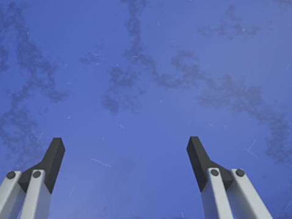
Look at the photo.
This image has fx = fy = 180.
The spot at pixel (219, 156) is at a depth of 18.4 cm.
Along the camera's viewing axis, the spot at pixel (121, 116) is 18.1 cm out.
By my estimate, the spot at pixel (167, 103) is 18.1 cm from the camera.
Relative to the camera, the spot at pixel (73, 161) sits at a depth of 18.3 cm.
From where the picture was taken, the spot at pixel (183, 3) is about 17.7 cm away.
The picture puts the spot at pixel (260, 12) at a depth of 17.9 cm.
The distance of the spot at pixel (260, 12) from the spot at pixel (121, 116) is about 16.0 cm.
